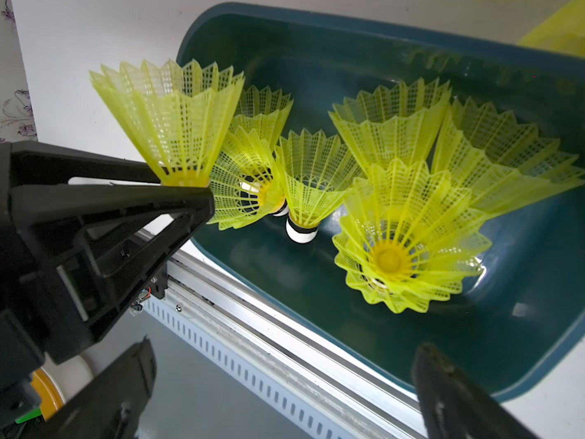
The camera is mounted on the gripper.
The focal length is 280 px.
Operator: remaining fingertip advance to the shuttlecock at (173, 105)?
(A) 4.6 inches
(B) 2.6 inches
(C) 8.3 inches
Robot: (B)
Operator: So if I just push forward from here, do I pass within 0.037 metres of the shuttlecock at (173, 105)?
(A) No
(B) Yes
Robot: (A)
